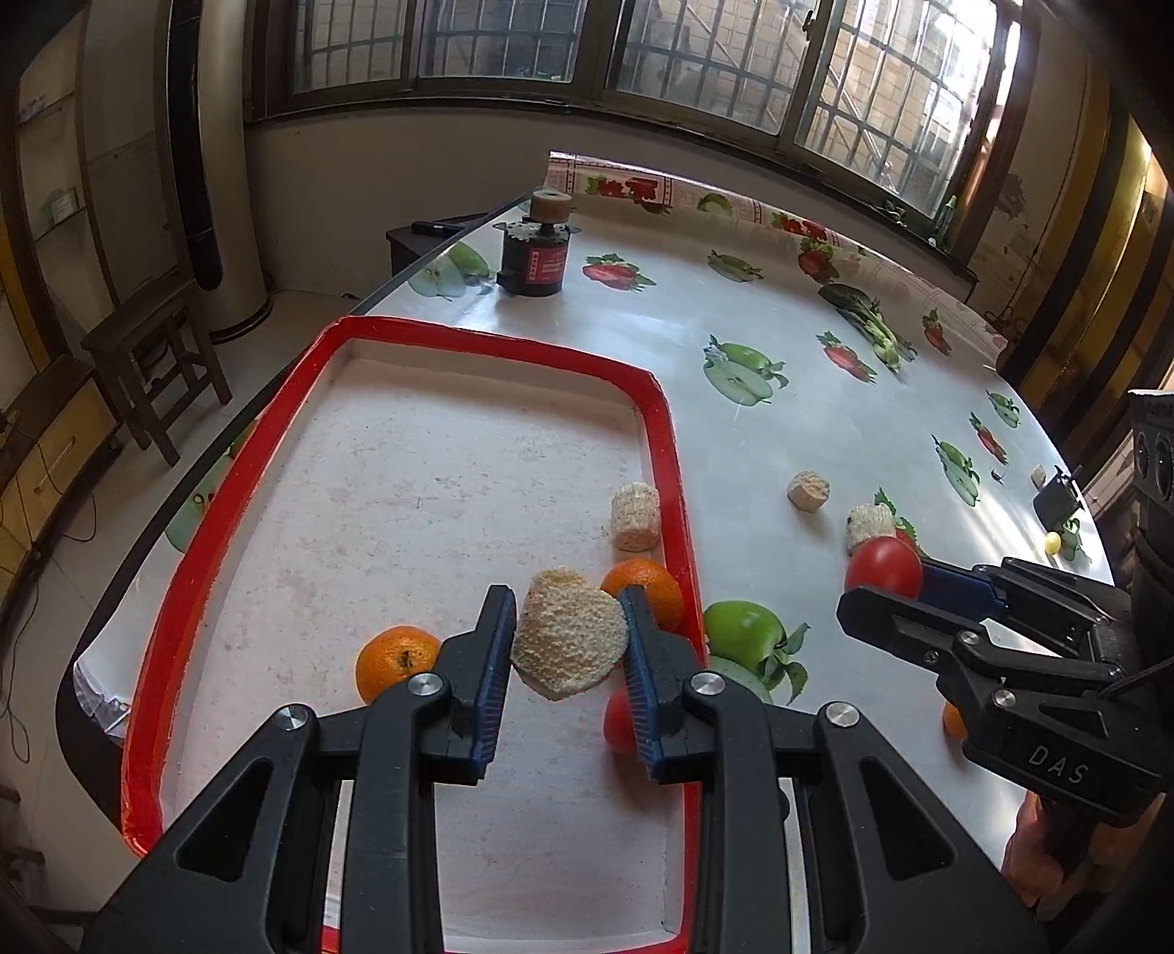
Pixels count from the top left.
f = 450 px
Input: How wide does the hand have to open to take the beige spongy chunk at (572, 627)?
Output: Approximately 1.0in.
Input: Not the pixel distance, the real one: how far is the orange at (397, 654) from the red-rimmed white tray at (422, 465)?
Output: Approximately 4.4in.
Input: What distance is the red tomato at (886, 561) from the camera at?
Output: Approximately 5.2in.
